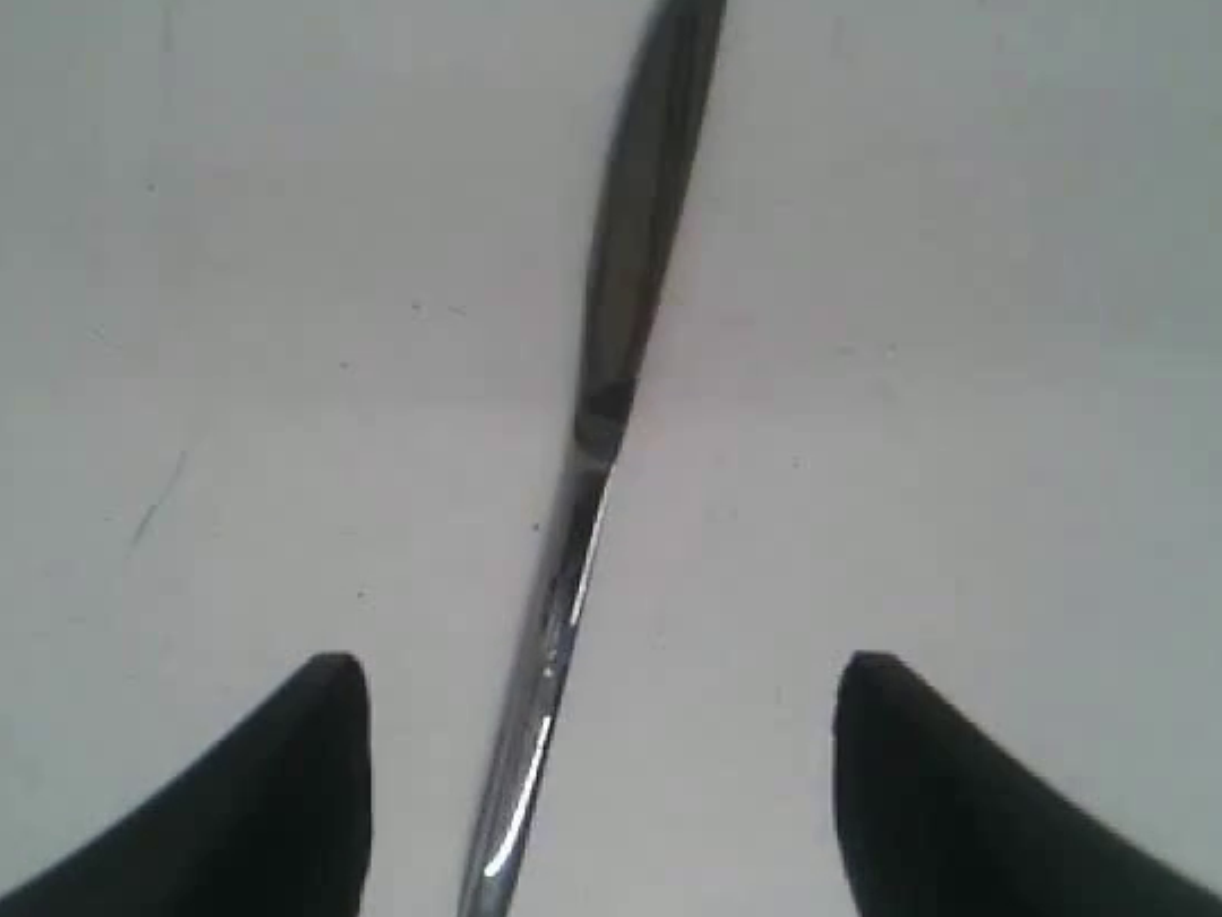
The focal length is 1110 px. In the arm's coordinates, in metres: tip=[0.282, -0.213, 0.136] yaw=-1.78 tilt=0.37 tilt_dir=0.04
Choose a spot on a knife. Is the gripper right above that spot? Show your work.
Knife: at (650, 159)
Spot straight below the gripper: (649, 589)
Offset right in the picture ≈ 0.000 m
Offset up in the picture ≈ 0.090 m
Picture right, in the arm's axes = (cos(yaw), sin(yaw)) = (cos(-1.78), sin(-1.78)) = (-0.208, -0.978)
Picture up, in the arm's axes = (-sin(yaw), cos(yaw)) = (0.978, -0.208)
Move = offset right * picture right + offset up * picture up = 0.000 * (-0.208, -0.978) + 0.090 * (0.978, -0.208) = (0.088, -0.019) m
New position = tip + move = (0.282, -0.213) + (0.088, -0.019) = (0.370, -0.232) m
Length of the move = sqrt(0.088^2 + (-0.019)^2) = 0.090 m
Lined up (within 0.02 m)? 0.090 >= 0.02, so no
